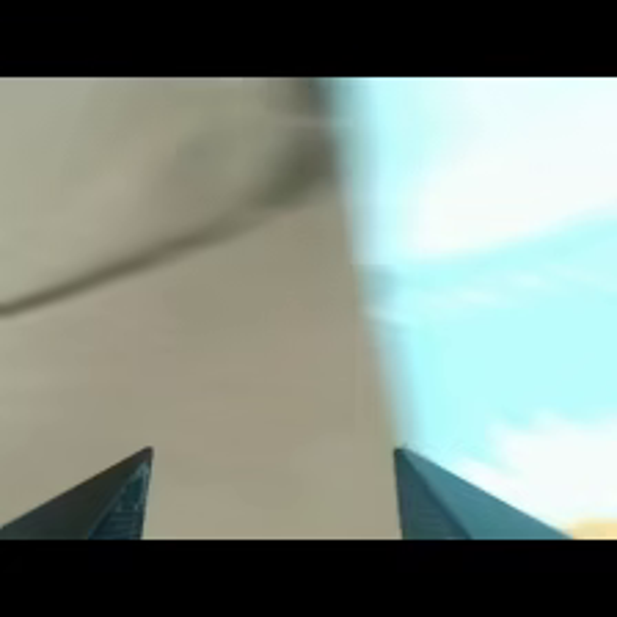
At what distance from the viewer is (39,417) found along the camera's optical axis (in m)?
0.410

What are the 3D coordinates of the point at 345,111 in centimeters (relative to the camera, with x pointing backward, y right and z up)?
(-26.5, 3.3, 9.7)

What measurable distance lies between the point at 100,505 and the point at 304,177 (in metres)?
0.182

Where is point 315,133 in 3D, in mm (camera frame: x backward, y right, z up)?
(-274, 21, 91)

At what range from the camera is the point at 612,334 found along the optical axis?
237mm

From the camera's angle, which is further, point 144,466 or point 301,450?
point 301,450

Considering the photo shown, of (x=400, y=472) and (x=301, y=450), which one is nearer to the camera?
(x=400, y=472)

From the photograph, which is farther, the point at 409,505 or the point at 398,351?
the point at 398,351

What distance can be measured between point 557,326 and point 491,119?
0.083m

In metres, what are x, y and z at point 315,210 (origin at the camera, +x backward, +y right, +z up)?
(-0.283, 0.021, 0.059)

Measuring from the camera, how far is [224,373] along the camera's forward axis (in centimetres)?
33.2

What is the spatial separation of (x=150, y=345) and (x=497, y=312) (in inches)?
7.32

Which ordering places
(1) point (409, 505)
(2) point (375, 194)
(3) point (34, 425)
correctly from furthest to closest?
1. (3) point (34, 425)
2. (2) point (375, 194)
3. (1) point (409, 505)

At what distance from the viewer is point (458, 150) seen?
9.73 inches

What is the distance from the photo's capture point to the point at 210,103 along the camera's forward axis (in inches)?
11.65

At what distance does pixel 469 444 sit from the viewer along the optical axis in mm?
273

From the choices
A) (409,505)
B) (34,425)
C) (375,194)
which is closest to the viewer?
(409,505)

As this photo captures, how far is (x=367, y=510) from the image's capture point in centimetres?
30.8

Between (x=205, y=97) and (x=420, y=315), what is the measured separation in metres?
0.142

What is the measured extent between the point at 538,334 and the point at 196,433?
187 mm

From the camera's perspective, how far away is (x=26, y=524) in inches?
5.41

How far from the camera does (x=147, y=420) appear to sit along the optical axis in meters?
0.368

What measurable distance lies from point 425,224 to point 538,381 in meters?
0.078
